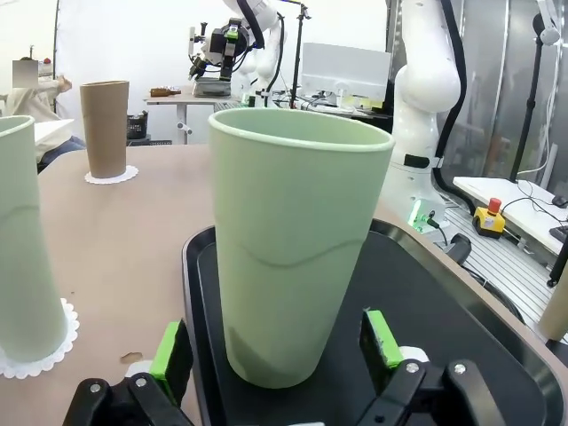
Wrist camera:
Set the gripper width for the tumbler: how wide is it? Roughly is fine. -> I'd say 0.07 m.
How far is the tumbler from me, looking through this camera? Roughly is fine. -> 0.13 m from the camera.
